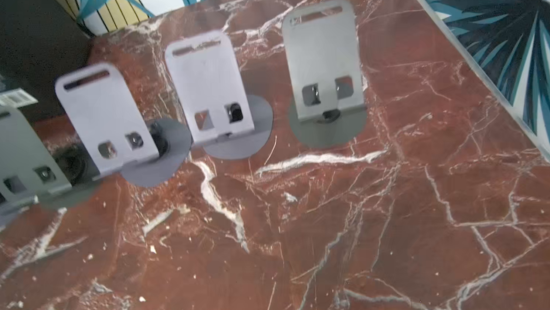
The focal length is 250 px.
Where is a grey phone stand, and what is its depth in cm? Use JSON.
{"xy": [327, 110], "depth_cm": 22.1}
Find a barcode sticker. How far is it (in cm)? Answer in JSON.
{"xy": [14, 97], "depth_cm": 29.6}
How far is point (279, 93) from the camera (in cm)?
29.7
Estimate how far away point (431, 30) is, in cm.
30.2
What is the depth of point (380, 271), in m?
0.200
